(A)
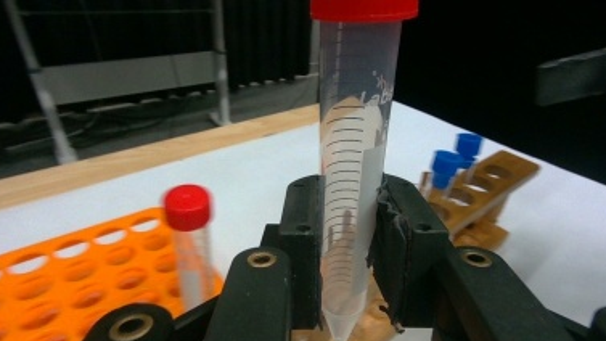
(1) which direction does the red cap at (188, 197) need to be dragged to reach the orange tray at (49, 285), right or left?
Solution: left
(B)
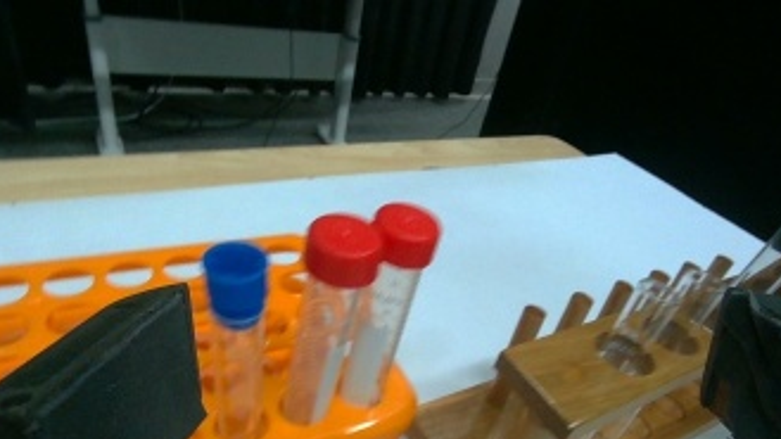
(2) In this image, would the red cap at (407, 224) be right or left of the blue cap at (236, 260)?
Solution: right
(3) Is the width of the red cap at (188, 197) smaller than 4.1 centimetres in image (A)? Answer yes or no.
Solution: yes
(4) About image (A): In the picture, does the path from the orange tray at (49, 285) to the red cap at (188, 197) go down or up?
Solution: up
